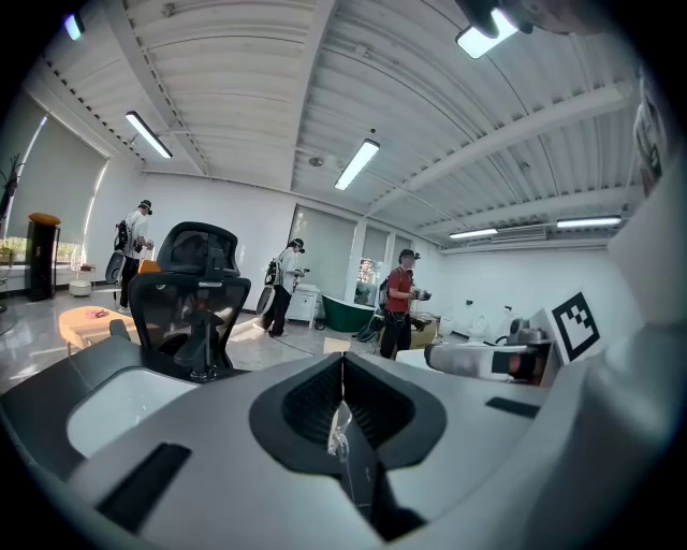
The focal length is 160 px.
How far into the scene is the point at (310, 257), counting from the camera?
The distance from the camera to the point at (310, 257) is 144.3 inches.
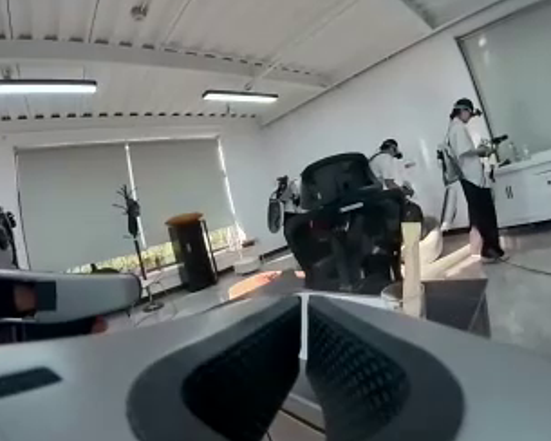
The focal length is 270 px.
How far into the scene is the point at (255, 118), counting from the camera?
The distance from the camera to the point at (255, 118) is 191.9 inches.
